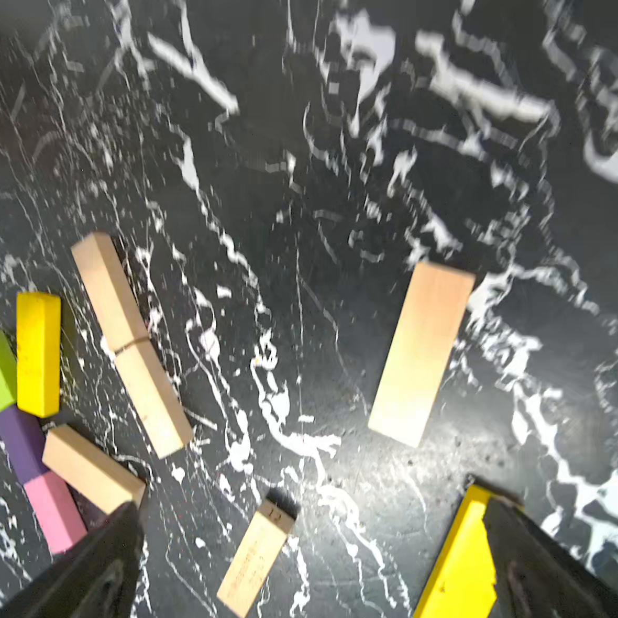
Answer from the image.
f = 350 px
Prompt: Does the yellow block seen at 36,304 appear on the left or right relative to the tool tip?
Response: left

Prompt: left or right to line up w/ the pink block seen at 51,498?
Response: left

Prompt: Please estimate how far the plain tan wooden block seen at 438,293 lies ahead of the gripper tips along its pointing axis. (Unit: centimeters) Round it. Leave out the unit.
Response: 10

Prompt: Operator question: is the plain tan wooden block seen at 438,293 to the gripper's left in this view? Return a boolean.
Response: false

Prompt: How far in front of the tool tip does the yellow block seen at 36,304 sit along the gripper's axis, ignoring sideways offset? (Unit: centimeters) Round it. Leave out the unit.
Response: 18

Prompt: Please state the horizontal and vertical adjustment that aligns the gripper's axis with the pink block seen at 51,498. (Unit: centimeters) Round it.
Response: 23 left and 17 down

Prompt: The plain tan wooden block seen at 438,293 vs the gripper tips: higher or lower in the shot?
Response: higher

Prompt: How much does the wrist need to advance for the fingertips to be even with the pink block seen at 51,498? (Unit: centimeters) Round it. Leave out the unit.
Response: 14

